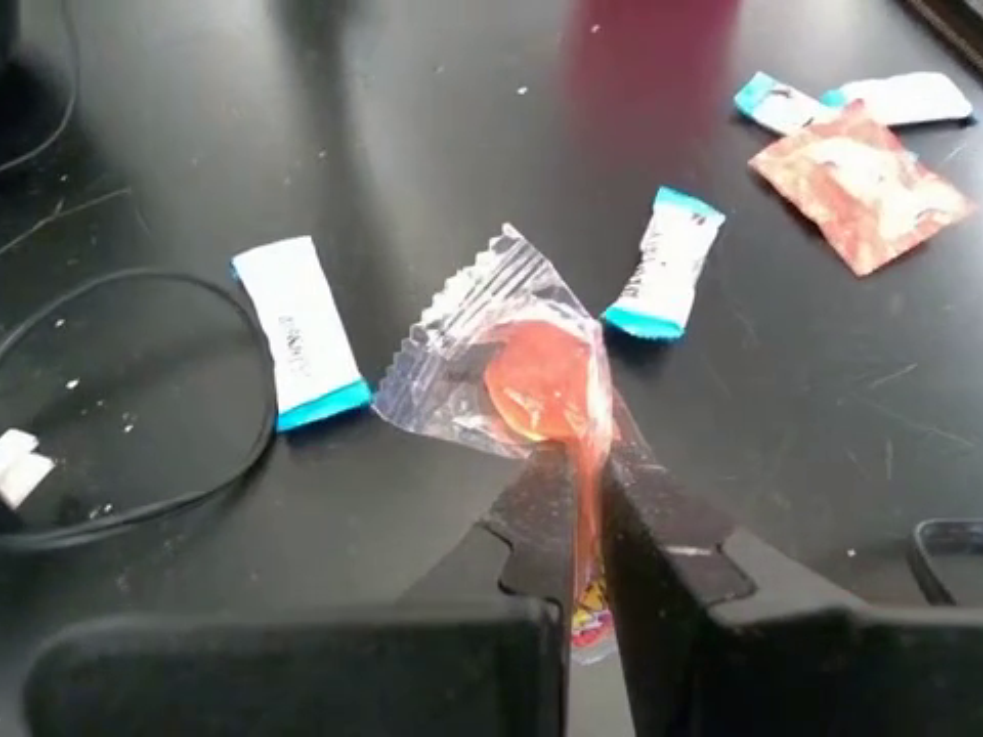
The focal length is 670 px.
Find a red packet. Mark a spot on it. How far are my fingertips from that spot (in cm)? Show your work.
Where the fingertips would meet: at (587, 476), depth ~ 10.9 cm
Red packet: at (840, 166), depth ~ 33.3 cm
Forward = object depth - fingertip depth = 33.3 - 10.9 = 22.4 cm
Right of the fingertips ~ 15.0 cm
Down from the fingertips ~ -11.7 cm
Distance = sqrt(forward**2 + right**2 + down**2) = sqrt(22.4**2 + 15.0**2 + (-11.7)**2) = 29.4 cm
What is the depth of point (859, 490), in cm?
25.7
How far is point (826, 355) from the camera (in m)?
0.288
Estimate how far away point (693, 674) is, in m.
0.064
